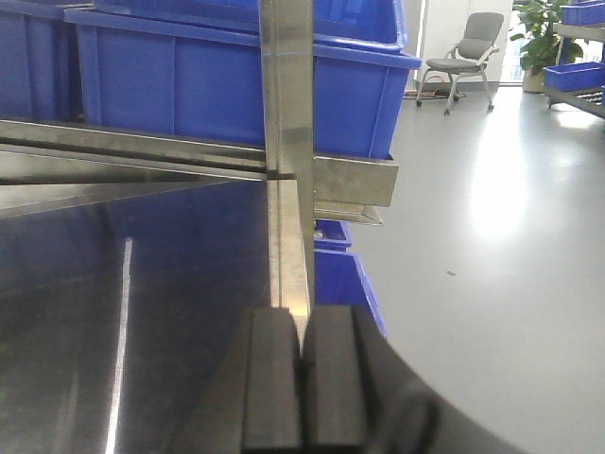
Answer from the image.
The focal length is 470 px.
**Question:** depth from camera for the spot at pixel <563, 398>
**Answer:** About 122.9 centimeters.

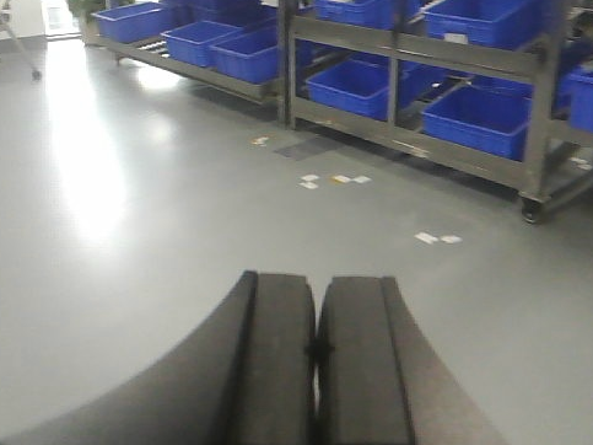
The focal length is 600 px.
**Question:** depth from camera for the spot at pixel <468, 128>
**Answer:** About 236.6 centimeters.

